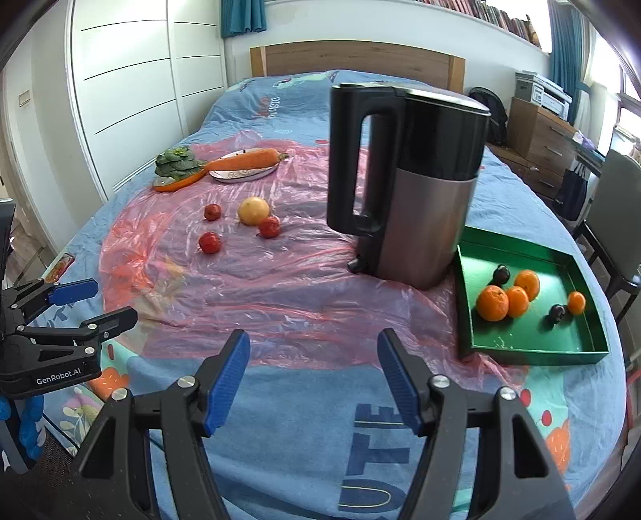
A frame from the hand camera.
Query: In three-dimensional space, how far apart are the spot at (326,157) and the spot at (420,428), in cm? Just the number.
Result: 63.7
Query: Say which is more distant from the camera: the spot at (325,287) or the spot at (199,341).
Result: spot at (325,287)
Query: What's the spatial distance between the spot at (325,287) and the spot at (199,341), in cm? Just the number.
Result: 16.3
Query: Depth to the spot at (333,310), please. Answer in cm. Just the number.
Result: 27.8
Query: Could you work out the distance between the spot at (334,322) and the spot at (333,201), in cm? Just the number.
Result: 13.0
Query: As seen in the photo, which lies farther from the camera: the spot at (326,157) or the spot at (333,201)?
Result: spot at (326,157)
